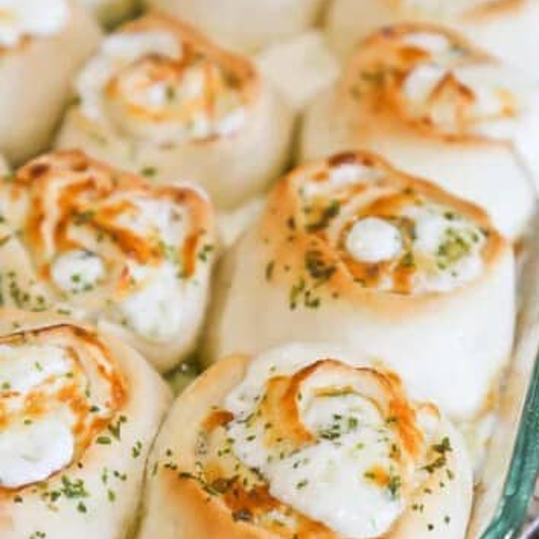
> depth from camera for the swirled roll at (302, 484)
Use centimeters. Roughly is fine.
Estimated at 45 cm.
